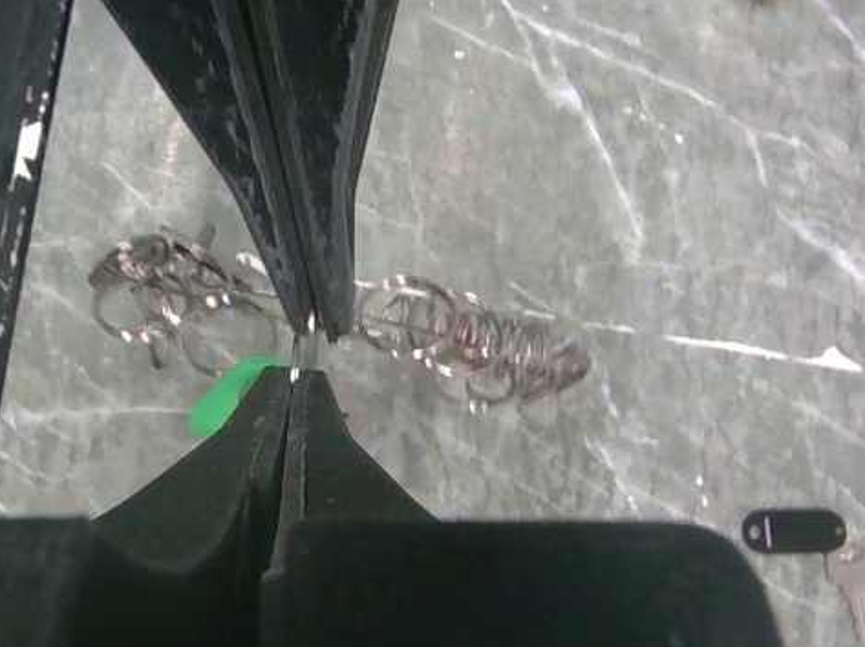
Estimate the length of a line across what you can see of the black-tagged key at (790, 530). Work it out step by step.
True size ≈ 4.9 cm
Endpoints: (743, 530), (845, 530)
Apparent size = 845 - 743 = 102 px
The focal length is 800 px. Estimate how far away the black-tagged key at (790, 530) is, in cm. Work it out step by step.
Depth = focal length · true size / apparent size = 800 · 4.9 / 102 = 38.4 cm
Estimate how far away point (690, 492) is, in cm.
39.9
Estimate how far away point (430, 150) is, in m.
0.41
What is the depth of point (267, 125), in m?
0.13
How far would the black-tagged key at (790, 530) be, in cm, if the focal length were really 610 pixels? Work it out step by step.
Depth = focal length · true size / apparent size = 610 · 4.9 / 102 = 29.3 cm
